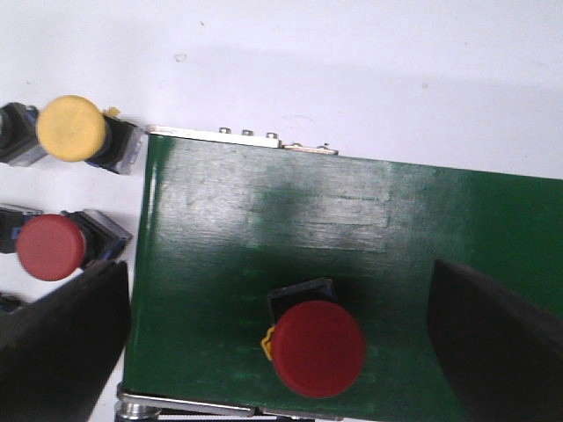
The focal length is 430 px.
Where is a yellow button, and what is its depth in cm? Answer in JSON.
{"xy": [71, 123], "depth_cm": 24.7}
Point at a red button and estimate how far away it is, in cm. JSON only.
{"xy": [318, 342], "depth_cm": 18.2}
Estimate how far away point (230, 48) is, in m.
0.32
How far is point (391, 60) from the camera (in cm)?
32.0
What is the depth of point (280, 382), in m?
0.24
